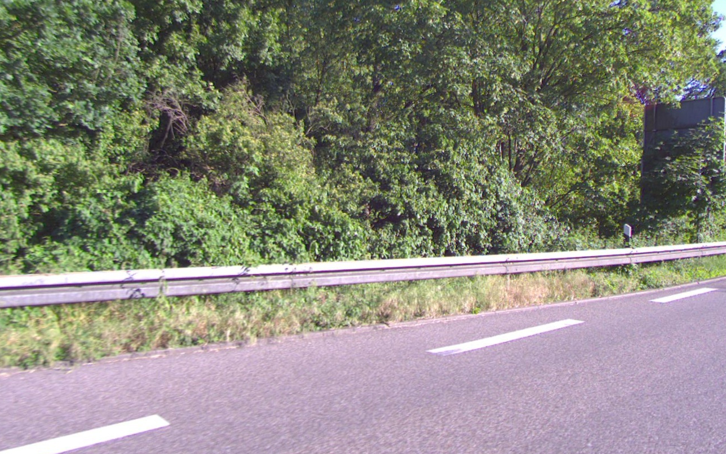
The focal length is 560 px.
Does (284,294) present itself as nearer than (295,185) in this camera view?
Yes

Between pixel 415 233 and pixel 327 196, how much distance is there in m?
1.88

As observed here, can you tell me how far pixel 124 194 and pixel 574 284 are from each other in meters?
7.78

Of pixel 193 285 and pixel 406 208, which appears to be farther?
pixel 406 208

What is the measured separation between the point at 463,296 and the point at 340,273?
1.88 metres

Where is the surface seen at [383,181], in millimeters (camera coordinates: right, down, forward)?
(463, -1018, 12902)

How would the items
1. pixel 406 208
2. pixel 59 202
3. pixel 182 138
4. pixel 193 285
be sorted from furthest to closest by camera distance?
1. pixel 406 208
2. pixel 182 138
3. pixel 59 202
4. pixel 193 285

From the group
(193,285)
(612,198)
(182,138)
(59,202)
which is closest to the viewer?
(193,285)

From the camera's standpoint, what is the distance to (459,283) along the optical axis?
8.72 meters

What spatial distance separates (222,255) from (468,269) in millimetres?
3803

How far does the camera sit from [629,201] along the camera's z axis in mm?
17837

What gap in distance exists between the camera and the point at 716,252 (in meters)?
17.3

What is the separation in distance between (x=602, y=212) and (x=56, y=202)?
17.0 meters

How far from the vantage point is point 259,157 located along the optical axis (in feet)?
33.1

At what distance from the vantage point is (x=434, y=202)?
37.5 feet

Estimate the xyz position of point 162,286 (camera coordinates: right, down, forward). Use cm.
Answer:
(-222, 63, 609)

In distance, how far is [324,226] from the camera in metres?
9.47

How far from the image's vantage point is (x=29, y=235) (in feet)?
26.9

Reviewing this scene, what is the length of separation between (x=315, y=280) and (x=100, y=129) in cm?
568

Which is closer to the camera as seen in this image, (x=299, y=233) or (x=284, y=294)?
(x=284, y=294)

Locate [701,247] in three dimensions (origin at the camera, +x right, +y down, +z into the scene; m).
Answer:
(8.39, 0.48, 14.32)

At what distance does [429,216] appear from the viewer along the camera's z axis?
1173cm

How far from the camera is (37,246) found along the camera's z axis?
25.0 ft
